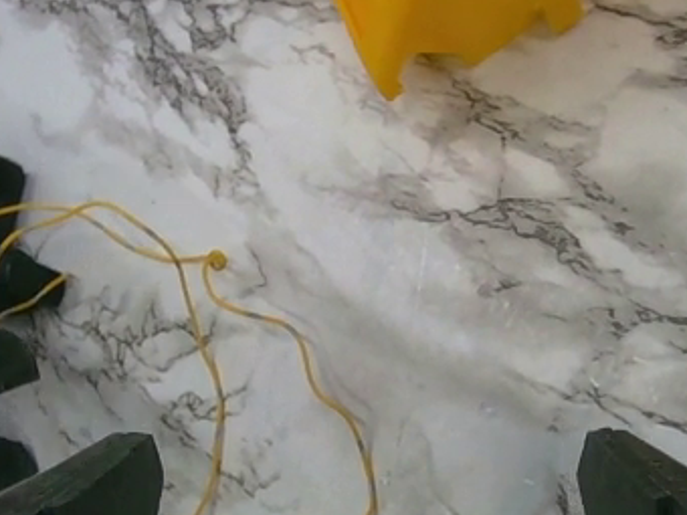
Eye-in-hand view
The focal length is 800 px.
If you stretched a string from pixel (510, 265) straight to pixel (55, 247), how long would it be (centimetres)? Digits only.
18.4
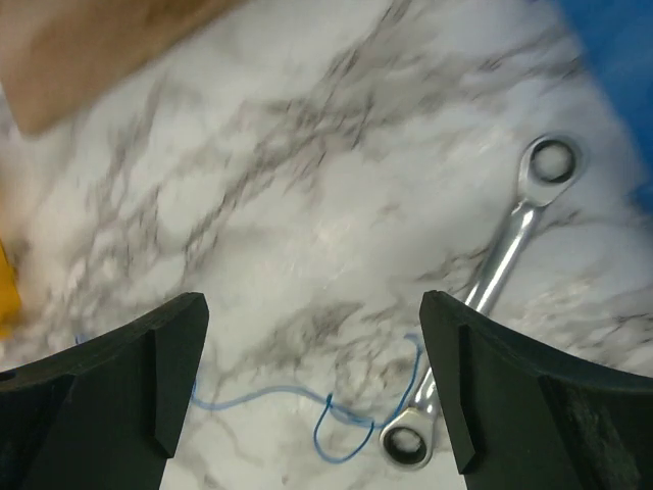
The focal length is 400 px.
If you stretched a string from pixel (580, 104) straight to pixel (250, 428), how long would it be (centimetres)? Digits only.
31.4
